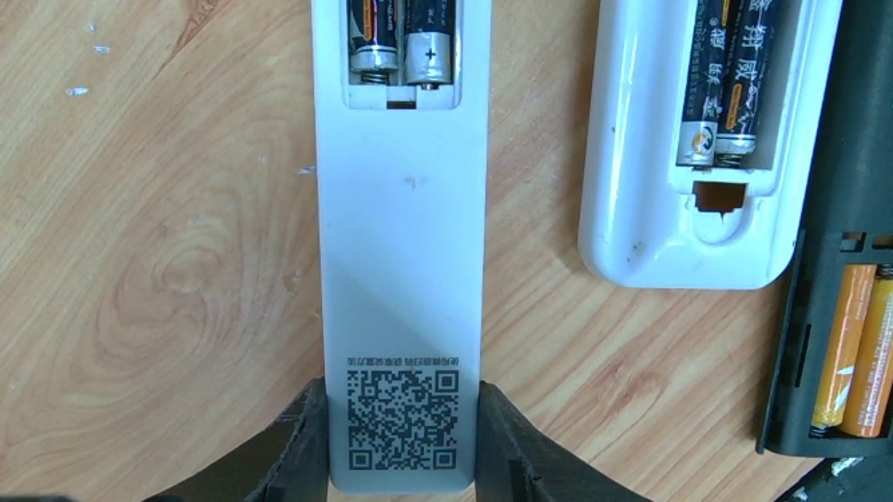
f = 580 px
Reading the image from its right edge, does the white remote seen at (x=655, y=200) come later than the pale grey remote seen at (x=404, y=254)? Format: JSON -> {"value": "no"}
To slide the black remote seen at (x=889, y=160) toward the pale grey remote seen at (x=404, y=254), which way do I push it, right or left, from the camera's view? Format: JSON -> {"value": "left"}
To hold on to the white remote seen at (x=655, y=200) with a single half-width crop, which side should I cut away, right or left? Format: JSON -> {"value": "left"}
